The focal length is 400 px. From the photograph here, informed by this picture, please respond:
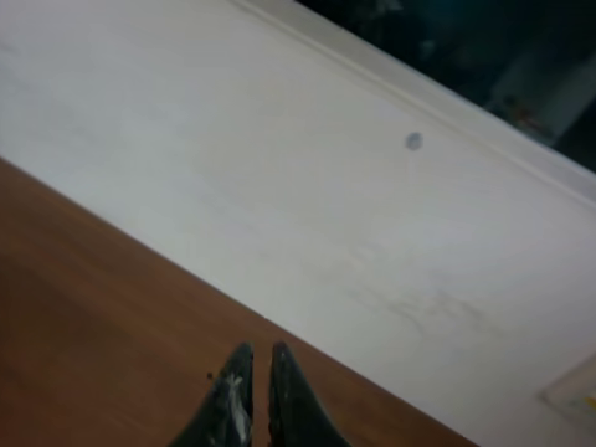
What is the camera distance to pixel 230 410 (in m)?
0.062

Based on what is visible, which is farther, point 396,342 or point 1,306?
point 396,342

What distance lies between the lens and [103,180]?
571mm

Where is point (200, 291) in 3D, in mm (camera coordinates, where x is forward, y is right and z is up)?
(590, -146, -101)

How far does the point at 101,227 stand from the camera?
0.585 meters

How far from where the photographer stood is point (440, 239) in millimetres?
512

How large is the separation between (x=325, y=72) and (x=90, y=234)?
399 millimetres

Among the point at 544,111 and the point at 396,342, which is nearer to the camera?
the point at 544,111

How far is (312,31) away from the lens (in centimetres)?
45.3

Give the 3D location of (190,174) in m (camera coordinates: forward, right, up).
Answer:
(0.539, -0.147, 0.067)

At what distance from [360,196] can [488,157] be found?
0.477 ft

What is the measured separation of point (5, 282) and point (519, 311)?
2.061ft

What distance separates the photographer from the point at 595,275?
494 mm

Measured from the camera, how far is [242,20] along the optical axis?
1.468ft

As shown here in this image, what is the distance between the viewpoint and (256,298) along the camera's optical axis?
606 millimetres

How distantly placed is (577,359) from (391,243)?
279mm

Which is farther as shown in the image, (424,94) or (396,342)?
(396,342)

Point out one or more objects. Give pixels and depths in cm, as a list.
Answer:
- white wall (301, 162): 50.3 cm
